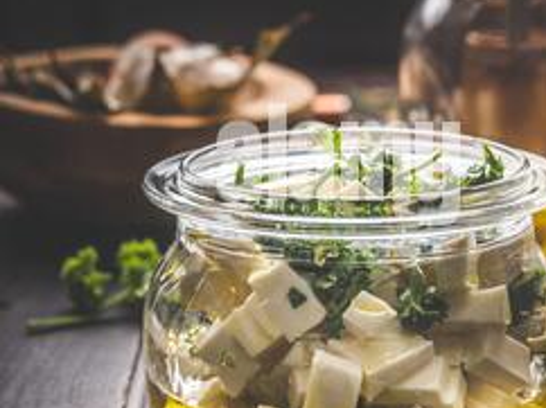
Find the distance between the green herb sprig near (102, 285) and the camera. about 30.7 inches
I'd like the real length of the white feta cheese cube near (384, 357), please. about 0.9 inches
Which one is closer up, the glass bottle with metal lid or the jar rim near (305, 154)? the jar rim
